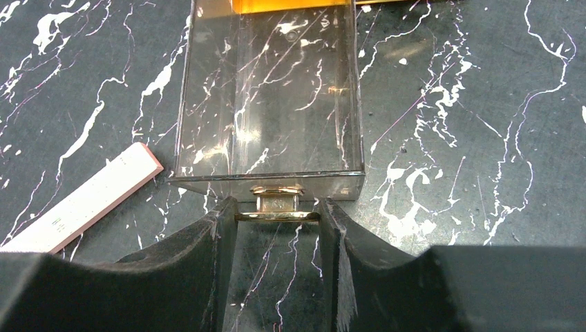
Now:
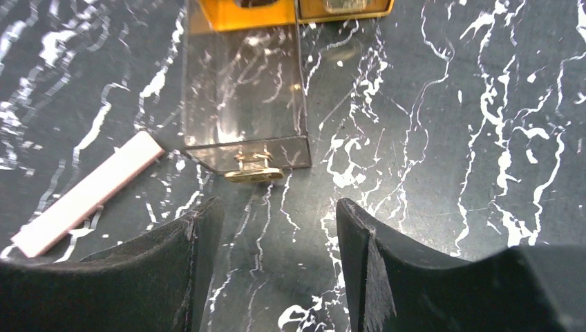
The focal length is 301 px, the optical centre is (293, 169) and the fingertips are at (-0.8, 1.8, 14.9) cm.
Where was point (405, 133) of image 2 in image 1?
[496, 165]
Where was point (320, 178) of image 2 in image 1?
[370, 222]
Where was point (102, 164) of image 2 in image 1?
[89, 180]
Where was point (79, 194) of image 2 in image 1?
[58, 215]
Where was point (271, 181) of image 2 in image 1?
[301, 222]
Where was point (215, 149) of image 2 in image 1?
[221, 183]
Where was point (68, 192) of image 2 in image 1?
[46, 212]
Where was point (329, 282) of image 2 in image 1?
out of view
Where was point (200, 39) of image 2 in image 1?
[218, 24]
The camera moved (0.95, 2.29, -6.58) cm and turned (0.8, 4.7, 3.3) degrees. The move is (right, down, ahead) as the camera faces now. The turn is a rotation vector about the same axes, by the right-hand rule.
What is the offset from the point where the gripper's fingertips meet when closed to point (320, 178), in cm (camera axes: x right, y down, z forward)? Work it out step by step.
In image 1: (370, 222)
Lens distortion: small
With the camera's turn undone = (370, 222) rotated by (-0.8, -4.7, -3.3) degrees = (347, 222)
Parallax in y = 222 - 178 = 44 px
Pixels from centre = 222 - 169 = 53 px
Depth = (focal length * move down - pixels from centre * move ahead) / parallax = (301 * 2.29 - 53 * (-6.58)) / 44 = (689.29 - (-348.74)) / 44 = 1038.03 / 44 = 23.6 cm
Right of the camera = (x - centre x) * depth / focal length = (320 - 293) * 23.6 / 301 = 2.1 cm
Down from the camera = (y - centre y) * depth / focal length = (178 - 169) * 23.6 / 301 = 0.7 cm
Offset = (right, down, depth) - fingertips = (2.1, 0.7, 23.6) - (-0.8, 1.8, 14.9) = (2.9, -1.1, 8.7) cm
Is that point where the fingertips would close? no
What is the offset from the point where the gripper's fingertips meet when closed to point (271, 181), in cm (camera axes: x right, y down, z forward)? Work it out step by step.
In image 1: (301, 222)
Lens distortion: small
With the camera's turn undone = (301, 222) rotated by (-0.8, -4.7, -3.3) degrees = (279, 227)
Parallax in y = 227 - 181 = 46 px
Pixels from centre = 227 - 169 = 58 px
Depth = (focal length * move down - pixels from centre * move ahead) / parallax = (301 * 2.29 - 58 * (-6.58)) / 46 = (689.29 - (-381.64)) / 46 = 1070.93 / 46 = 23.3 cm
Right of the camera = (x - centre x) * depth / focal length = (271 - 293) * 23.3 / 301 = -1.7 cm
Down from the camera = (y - centre y) * depth / focal length = (181 - 169) * 23.3 / 301 = 0.9 cm
Offset = (right, down, depth) - fingertips = (-1.7, 0.9, 23.3) - (-0.8, 1.8, 14.9) = (-0.9, -0.9, 8.4) cm
Is that point where the fingertips would close? no
